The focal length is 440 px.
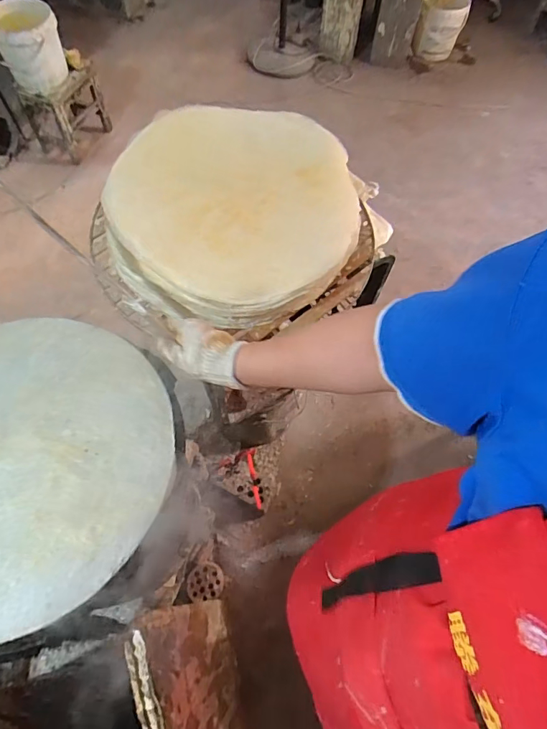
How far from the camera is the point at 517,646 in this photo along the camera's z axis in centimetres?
24.0

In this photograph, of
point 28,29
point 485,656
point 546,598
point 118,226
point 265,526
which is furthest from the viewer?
point 28,29

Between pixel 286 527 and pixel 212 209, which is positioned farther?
pixel 286 527

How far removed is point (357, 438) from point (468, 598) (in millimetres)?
1193

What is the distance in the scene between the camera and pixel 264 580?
126.0 cm

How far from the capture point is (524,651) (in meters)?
0.236

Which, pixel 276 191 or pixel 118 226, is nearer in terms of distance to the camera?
pixel 118 226

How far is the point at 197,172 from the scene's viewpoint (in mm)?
679

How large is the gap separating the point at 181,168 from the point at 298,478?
3.306 feet

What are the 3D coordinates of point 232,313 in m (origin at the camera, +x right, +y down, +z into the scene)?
(-0.060, -0.073, 0.636)

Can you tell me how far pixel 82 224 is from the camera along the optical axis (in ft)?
5.910

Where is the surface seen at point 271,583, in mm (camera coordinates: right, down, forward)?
(-5, 629, 1260)

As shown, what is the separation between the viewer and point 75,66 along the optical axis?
74.32 inches

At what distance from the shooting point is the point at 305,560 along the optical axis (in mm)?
790

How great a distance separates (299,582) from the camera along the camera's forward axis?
2.547ft

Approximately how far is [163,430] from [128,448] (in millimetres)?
46

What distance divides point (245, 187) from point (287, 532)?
1013 millimetres

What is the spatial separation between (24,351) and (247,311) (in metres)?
0.309

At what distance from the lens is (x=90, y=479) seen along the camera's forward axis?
513 millimetres

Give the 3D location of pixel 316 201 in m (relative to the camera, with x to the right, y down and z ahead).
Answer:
(0.069, -0.264, 0.711)

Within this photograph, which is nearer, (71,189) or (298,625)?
(298,625)

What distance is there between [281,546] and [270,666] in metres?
0.298

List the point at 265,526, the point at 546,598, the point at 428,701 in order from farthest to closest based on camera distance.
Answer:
1. the point at 265,526
2. the point at 428,701
3. the point at 546,598
